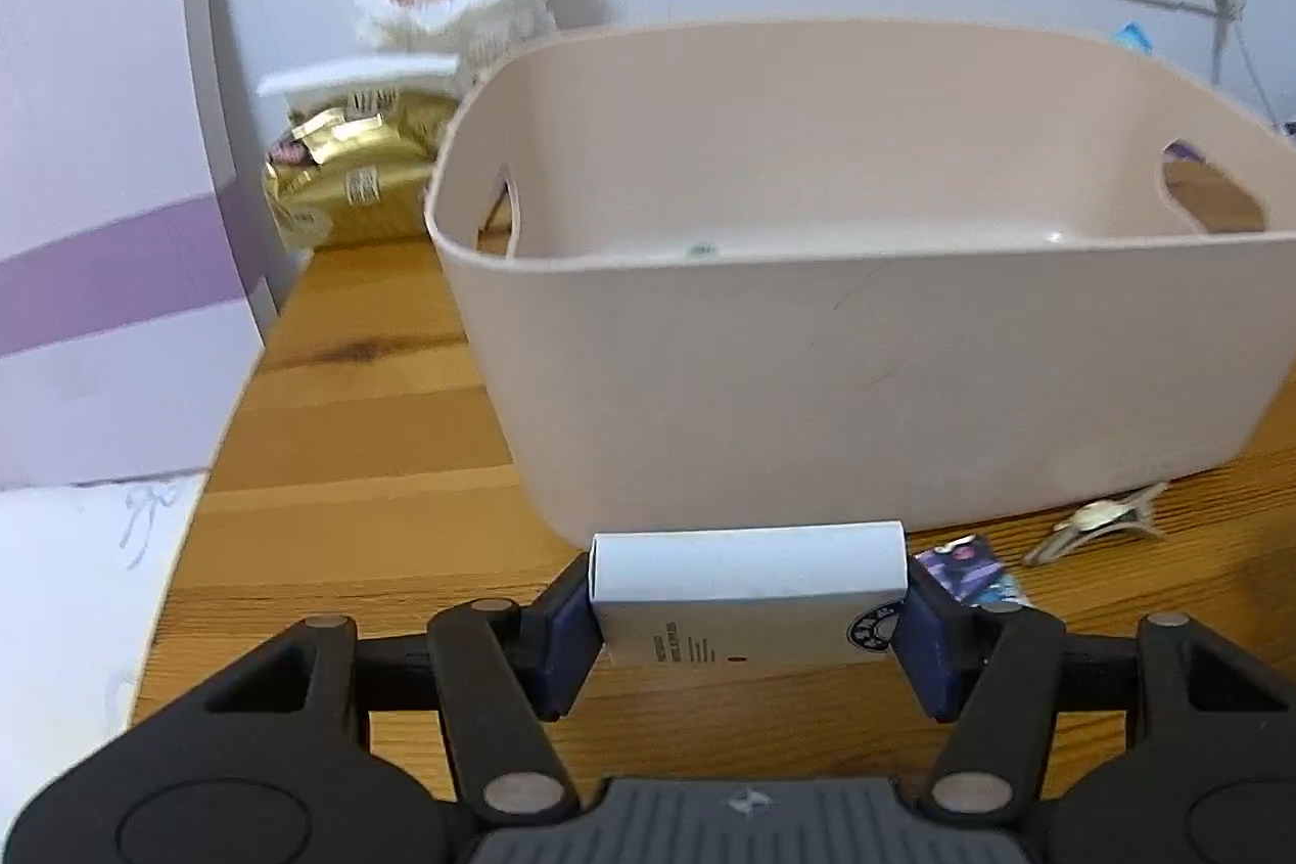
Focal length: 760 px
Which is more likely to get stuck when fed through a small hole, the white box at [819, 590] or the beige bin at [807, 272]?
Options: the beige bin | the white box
the beige bin
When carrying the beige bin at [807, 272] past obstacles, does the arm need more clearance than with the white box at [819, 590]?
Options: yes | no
yes
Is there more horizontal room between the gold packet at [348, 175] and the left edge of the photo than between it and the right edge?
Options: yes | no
no
